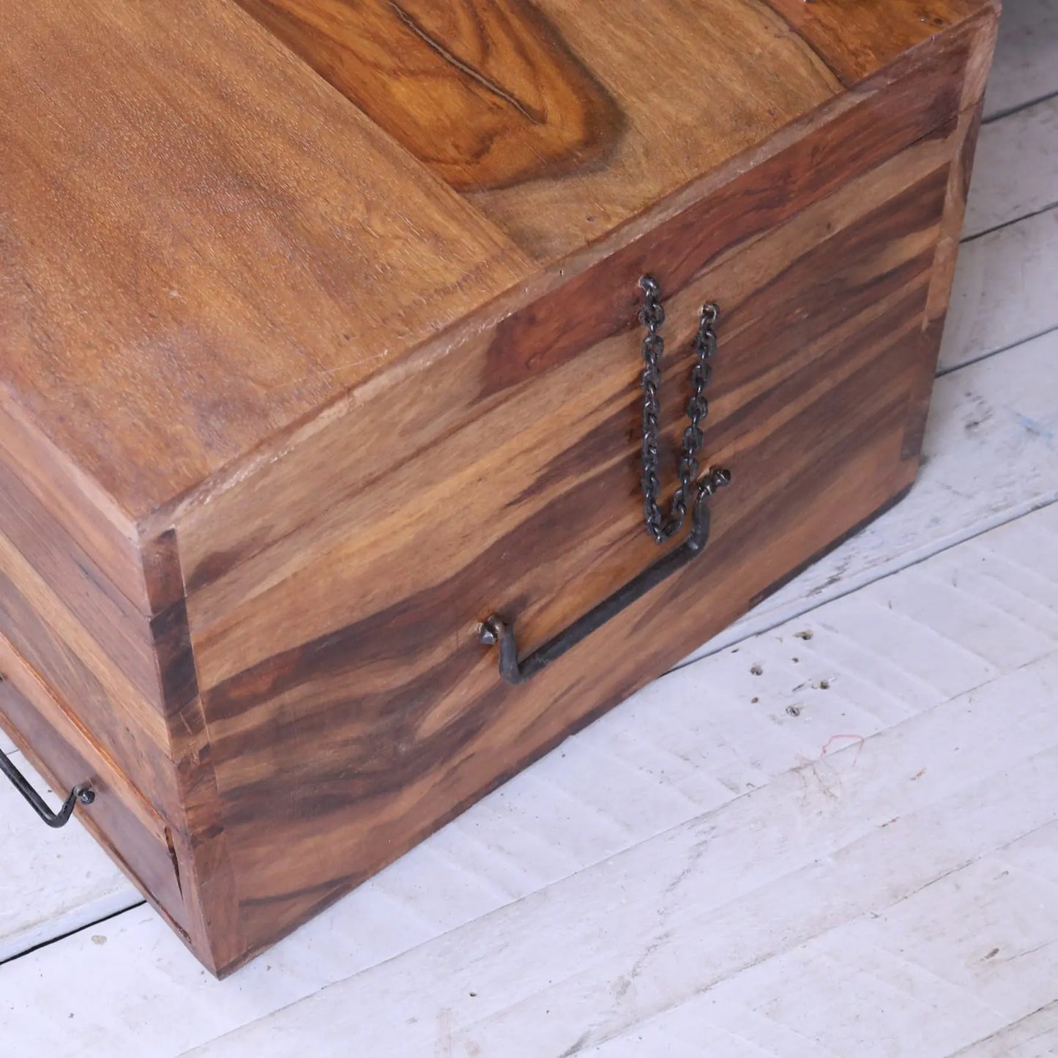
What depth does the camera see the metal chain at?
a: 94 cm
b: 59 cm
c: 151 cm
a: 94 cm
